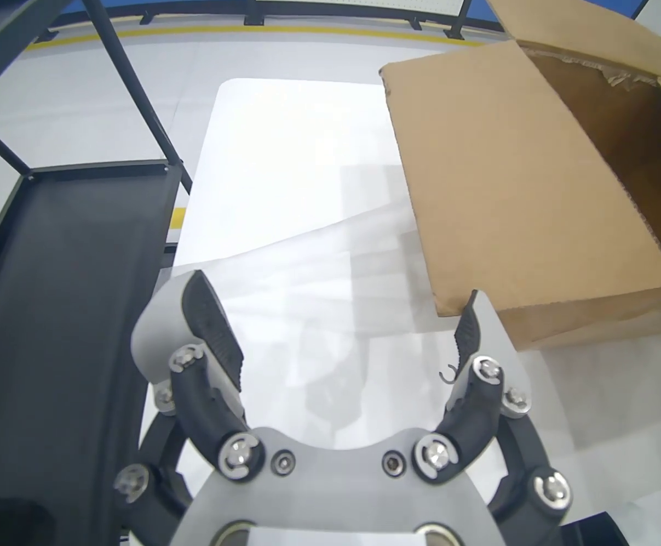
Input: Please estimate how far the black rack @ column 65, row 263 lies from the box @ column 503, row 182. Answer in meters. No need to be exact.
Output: 0.68 m.
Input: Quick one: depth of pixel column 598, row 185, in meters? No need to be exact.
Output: 0.15 m.
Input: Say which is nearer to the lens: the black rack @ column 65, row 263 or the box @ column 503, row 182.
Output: The box.
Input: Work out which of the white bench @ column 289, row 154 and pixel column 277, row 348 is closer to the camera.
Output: Pixel column 277, row 348.
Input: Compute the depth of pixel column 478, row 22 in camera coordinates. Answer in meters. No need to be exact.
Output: 1.81 m.
